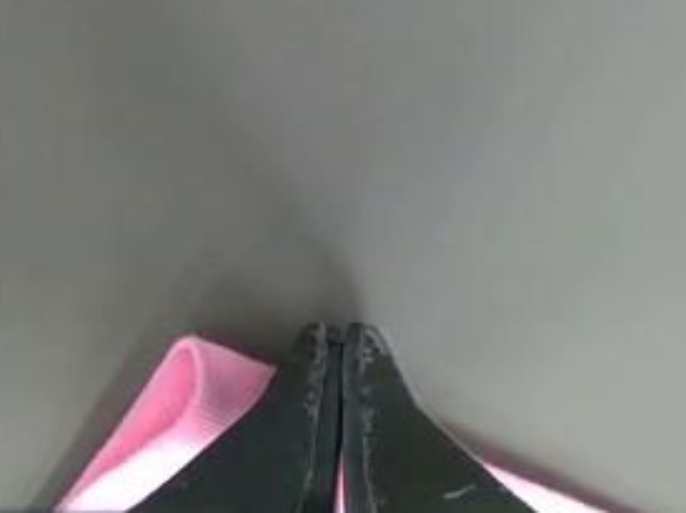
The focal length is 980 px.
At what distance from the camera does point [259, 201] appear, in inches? 5.6 inches
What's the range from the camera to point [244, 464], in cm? 9.1 centimeters
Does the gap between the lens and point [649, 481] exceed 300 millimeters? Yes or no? no
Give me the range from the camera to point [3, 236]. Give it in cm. 13.5 centimeters
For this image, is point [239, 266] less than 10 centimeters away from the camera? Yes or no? no
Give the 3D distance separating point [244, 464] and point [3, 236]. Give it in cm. 6.2 centimeters
